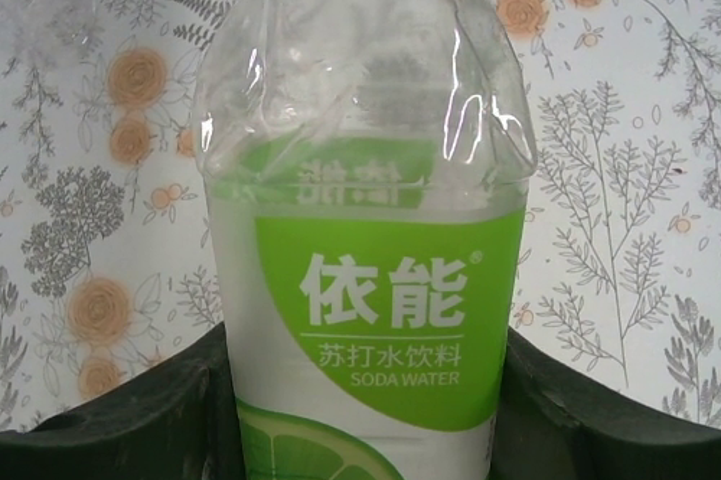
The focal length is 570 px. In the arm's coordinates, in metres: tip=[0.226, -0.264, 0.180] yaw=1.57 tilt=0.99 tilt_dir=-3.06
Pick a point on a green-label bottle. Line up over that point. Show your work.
Green-label bottle: at (369, 261)
Spot straight below the gripper: (368, 317)
Error right in the image: about 0.009 m
Error up in the image: about 0.009 m
Image right, in the arm's axes = (cos(yaw), sin(yaw)) = (cos(1.57), sin(1.57)) = (0.001, 1.000)
Image up, in the arm's axes = (-sin(yaw), cos(yaw)) = (-1.000, 0.001)
Move = error right * image right + error up * image up = 0.009 * (0.001, 1.000) + 0.009 * (-1.000, 0.001) = (-0.009, 0.009) m
New position = tip + move = (0.226, -0.264) + (-0.009, 0.009) = (0.217, -0.255) m
Length of the move = sqrt((-0.009)^2 + 0.009^2) = 0.013 m
Lined up before the move (within 0.02 m)? 0.013 < 0.02, so yes
